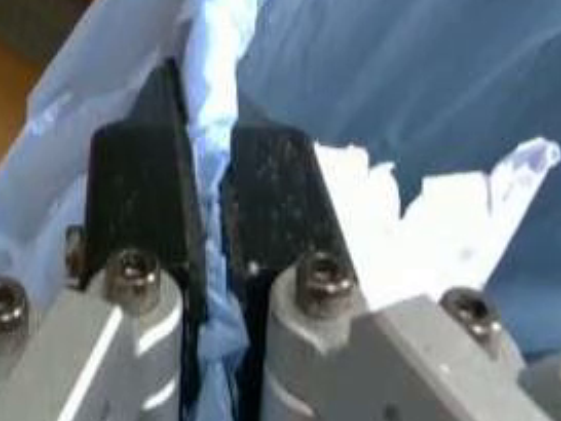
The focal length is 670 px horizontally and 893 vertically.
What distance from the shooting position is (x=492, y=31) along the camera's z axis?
246 millimetres

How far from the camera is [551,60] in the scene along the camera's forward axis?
0.250 m

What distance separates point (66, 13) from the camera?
1.063m

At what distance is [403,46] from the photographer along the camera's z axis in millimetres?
245

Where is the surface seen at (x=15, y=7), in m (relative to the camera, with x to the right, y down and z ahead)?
(-0.440, -0.253, 1.033)

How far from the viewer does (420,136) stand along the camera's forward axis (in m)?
0.265

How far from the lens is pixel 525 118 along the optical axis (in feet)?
0.862

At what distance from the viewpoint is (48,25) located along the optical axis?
1063 mm

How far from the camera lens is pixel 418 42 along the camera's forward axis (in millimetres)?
246

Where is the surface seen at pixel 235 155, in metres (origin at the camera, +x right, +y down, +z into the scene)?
(-0.008, -0.007, 0.113)

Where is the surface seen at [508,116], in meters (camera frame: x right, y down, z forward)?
(0.081, -0.027, 0.263)

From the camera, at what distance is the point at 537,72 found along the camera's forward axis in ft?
0.830
